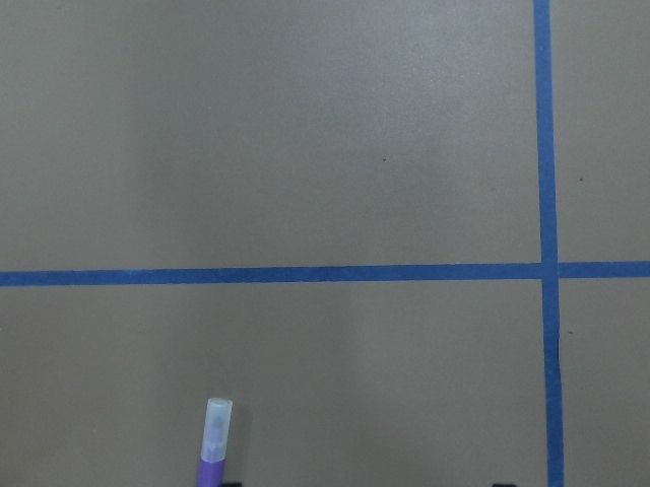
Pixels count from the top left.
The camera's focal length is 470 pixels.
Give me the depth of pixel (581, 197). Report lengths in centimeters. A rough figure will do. That's 30 cm.
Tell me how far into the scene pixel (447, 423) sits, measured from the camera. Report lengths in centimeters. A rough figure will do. About 30 cm.
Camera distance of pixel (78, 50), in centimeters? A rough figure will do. It's 33 cm away.
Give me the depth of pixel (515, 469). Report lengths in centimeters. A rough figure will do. The depth is 29 cm.
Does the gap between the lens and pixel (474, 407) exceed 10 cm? yes
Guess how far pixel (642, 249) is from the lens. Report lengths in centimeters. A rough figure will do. Its depth is about 29 cm.
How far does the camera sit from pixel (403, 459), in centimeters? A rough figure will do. It's roughly 30 cm from the lens.
